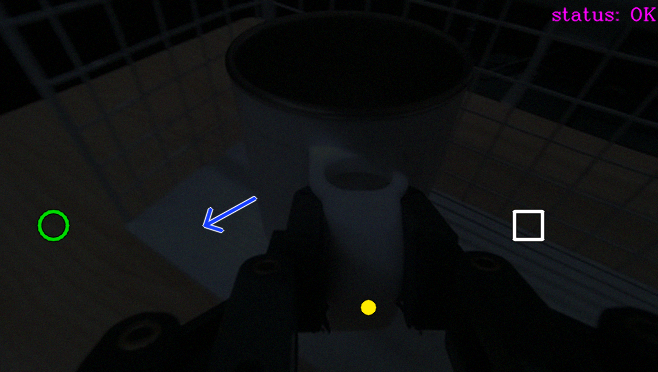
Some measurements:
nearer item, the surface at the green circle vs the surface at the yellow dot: the surface at the yellow dot
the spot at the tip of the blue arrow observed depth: 22.3 centimetres
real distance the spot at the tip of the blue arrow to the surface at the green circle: 11.3 centimetres
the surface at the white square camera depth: 25.3 centimetres
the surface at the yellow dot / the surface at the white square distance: 22.3 centimetres
